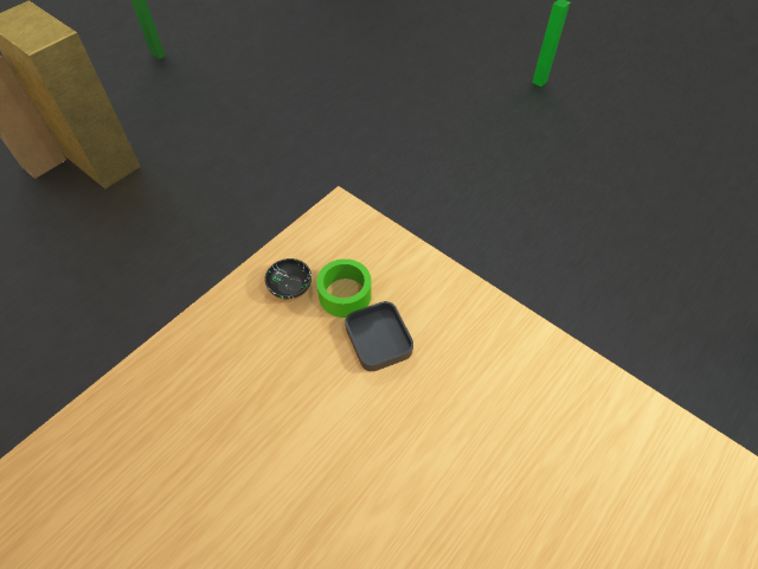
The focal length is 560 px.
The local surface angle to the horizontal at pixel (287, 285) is 0°.
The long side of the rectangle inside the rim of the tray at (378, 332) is 0.11 m.
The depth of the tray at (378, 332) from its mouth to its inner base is 0.02 m.
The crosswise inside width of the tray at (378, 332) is 0.09 m.
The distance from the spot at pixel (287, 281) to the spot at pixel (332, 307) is 0.12 m.
